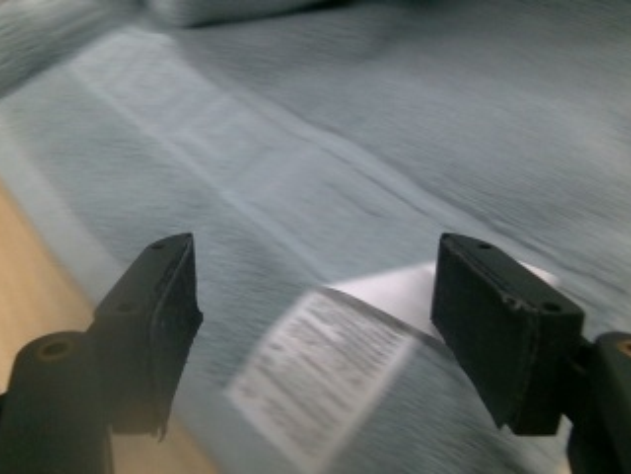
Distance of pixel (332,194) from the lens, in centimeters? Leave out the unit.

16.0

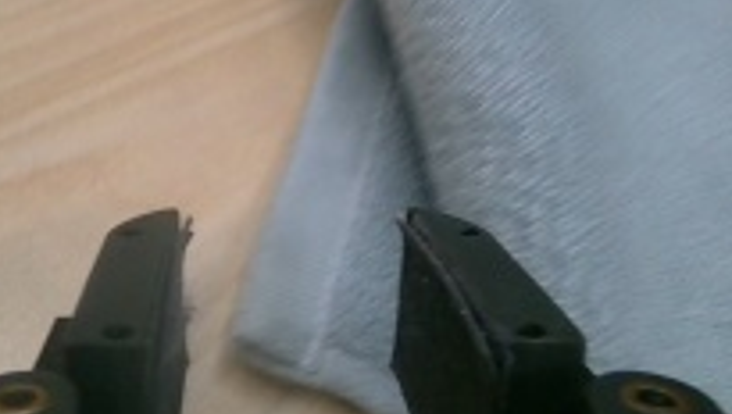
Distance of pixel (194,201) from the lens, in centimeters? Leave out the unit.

13.8

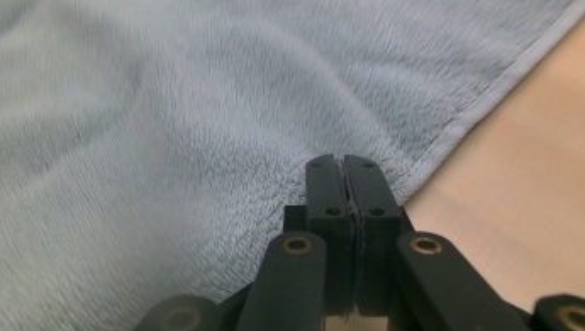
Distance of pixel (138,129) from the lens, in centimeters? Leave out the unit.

18.1

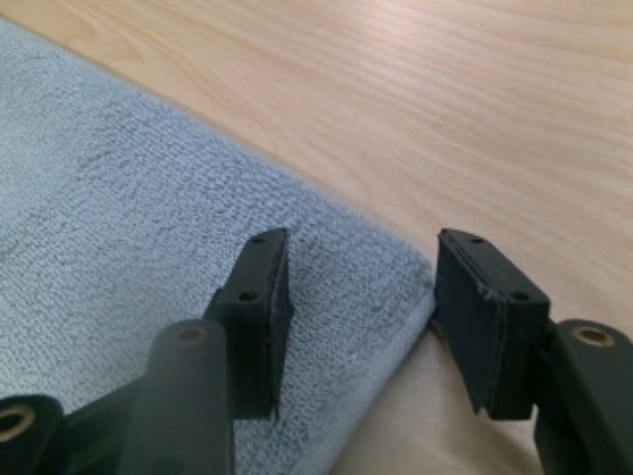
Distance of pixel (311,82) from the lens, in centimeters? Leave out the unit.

16.6

